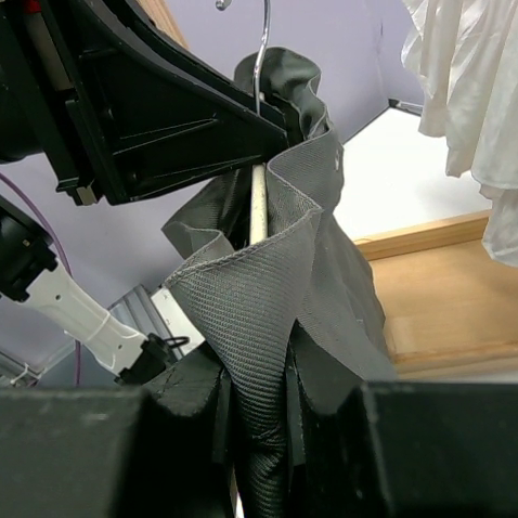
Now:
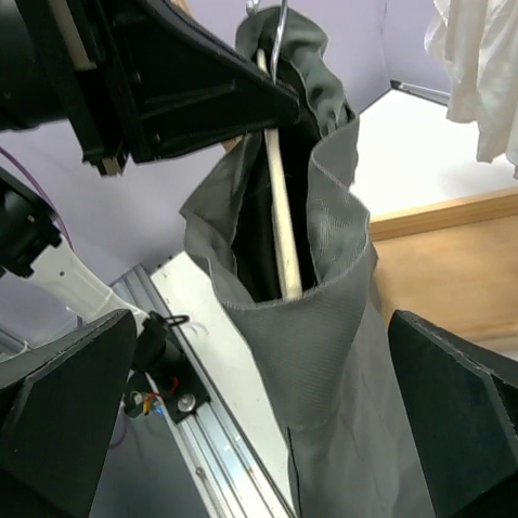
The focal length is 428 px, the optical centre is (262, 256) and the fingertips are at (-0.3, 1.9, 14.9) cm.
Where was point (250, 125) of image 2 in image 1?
[236, 160]
